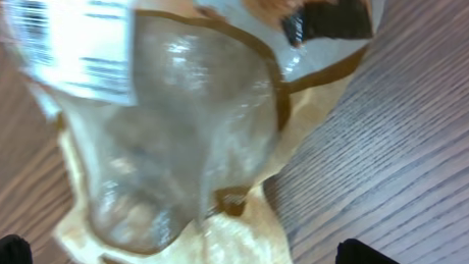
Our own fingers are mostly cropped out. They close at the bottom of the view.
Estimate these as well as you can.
Q1. The snack bag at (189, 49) relative to the end effector axis, up/down, as seen from the wrist camera?
A1. 5.0 cm up.

Q2. How much approach distance remains between the fingertips and the snack bag?
A2. Roughly 4.3 cm.

